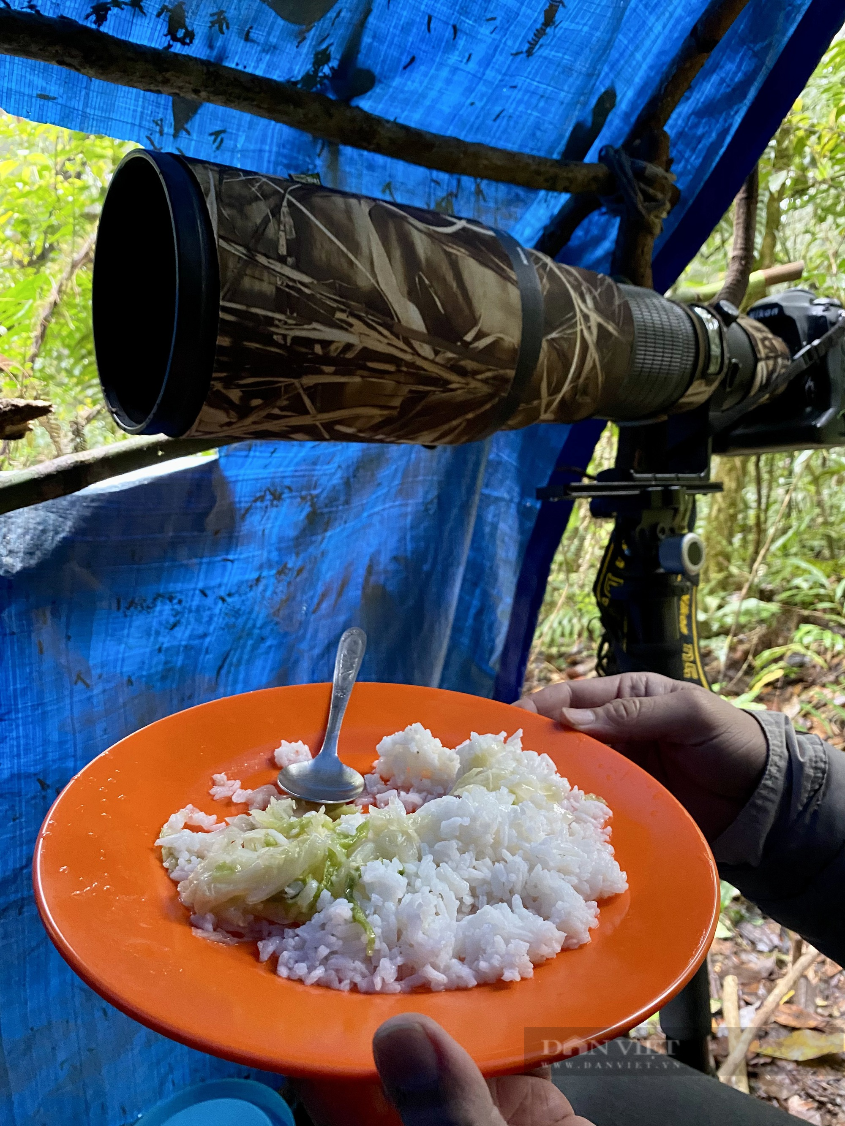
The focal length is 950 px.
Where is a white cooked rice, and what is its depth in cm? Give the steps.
Position in the image: (444, 878)
Edge pixels: (181, 888), (613, 855)
Apparent size = sqrt((613 - 181)^2 + (888 - 855)^2) = 433 px
Real size: about 17.8 cm
Distance = focal length * real size / apparent size = 950 * 17.8 / 433 = 39.1 cm
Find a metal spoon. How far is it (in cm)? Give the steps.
Position in the image: (326, 761)
Edge pixels: (317, 799), (355, 626)
Apparent size = sqrt((355 - 317)^2 + (799 - 626)^2) = 177 px
Real size: about 8.5 cm
Distance = focal length * real size / apparent size = 950 * 8.5 / 177 = 45.6 cm
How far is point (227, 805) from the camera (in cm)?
43.2
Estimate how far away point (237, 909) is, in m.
0.368
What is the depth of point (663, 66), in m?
0.630
